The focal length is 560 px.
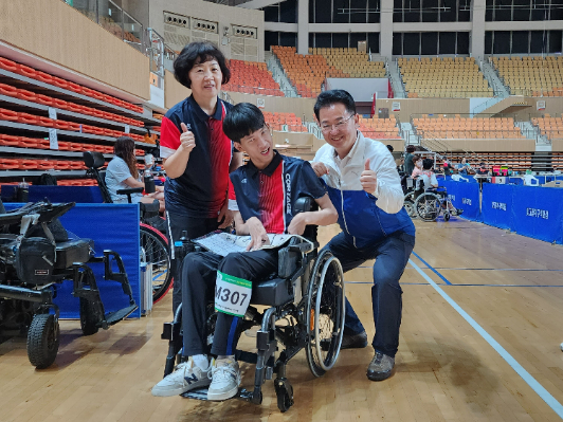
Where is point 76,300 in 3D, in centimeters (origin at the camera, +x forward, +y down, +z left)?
(345, 55, 126)

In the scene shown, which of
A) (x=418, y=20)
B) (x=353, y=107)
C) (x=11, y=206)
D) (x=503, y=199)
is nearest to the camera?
(x=353, y=107)

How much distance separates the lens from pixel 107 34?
7.63 metres

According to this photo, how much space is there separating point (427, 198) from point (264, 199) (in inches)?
332

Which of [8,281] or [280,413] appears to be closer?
[280,413]

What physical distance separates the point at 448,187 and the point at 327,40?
16.0 m

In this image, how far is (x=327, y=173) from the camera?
263 centimetres

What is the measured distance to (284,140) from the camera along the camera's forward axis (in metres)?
19.3

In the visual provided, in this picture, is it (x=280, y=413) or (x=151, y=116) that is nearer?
(x=280, y=413)

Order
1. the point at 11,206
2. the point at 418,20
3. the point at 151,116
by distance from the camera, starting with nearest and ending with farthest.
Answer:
the point at 11,206
the point at 151,116
the point at 418,20

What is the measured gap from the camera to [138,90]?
9.20 m

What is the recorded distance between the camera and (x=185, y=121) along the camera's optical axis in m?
2.49

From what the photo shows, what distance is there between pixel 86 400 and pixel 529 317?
8.78ft

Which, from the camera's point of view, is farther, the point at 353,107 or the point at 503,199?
the point at 503,199

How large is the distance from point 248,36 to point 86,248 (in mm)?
22892

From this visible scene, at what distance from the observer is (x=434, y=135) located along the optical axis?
68.3 ft

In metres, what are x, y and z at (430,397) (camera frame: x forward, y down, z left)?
(2.25, 0.76, -0.61)

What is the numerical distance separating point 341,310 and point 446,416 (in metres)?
0.68

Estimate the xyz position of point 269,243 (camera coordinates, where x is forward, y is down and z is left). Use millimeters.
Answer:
(2187, 129, 47)

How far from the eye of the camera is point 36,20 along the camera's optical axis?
569 centimetres

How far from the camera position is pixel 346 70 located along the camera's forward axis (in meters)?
24.8

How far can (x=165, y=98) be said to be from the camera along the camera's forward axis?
11.5m

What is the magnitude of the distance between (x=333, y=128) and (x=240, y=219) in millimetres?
582
